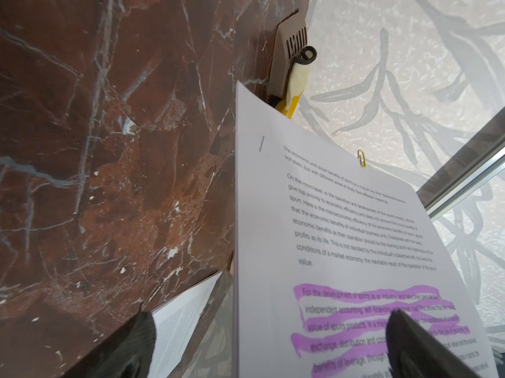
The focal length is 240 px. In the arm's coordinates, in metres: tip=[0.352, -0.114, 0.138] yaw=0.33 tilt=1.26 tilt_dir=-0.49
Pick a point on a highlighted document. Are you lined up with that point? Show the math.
Highlighted document: at (351, 234)
Spot straight below the gripper: (29, 187)
Offset right in the image ≈ 0.066 m
Offset up in the image ≈ -0.068 m
Image right, in the arm's axes = (cos(yaw), sin(yaw)) = (cos(0.33), sin(0.33)) = (0.946, 0.324)
Image up, in the arm's axes = (-sin(yaw), cos(yaw)) = (-0.324, 0.946)
Move = offset right * image right + offset up * image up = 0.066 * (0.946, 0.324) + (-0.068) * (-0.324, 0.946) = (0.084, -0.043) m
Target = tip + move = (0.352, -0.114) + (0.084, -0.043) = (0.436, -0.157) m
Length of the move = sqrt(0.084^2 + (-0.043)^2) = 0.094 m
Lined up (within 0.02 m)? 0.094 >= 0.02, so no
